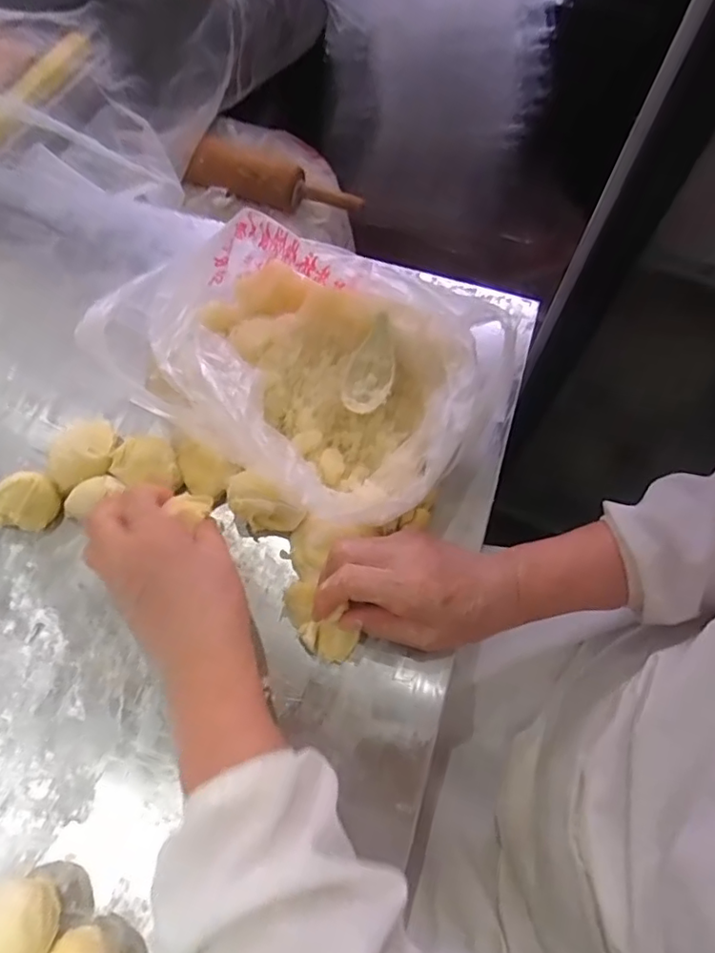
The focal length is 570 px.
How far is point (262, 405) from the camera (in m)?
0.406
